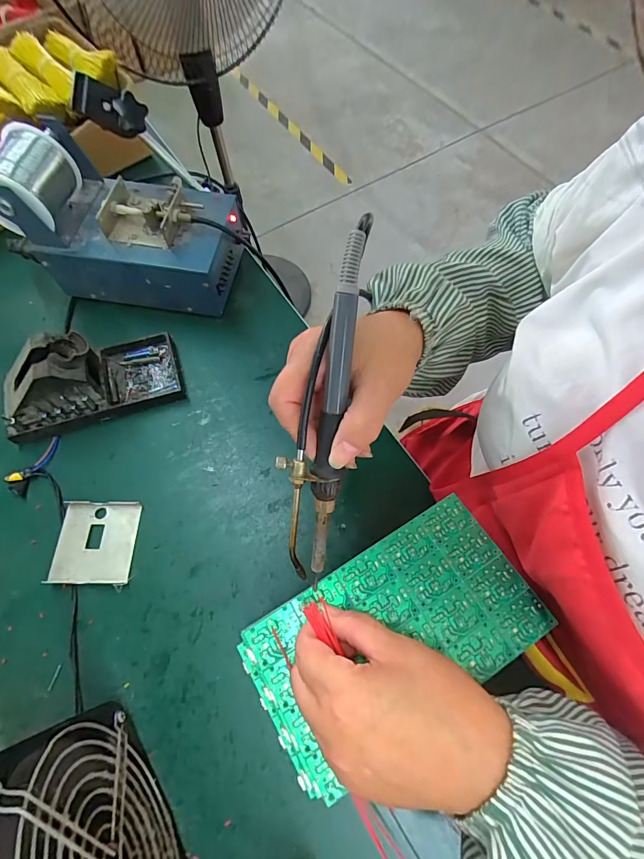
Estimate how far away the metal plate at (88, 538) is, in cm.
34.1
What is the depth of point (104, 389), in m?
0.341
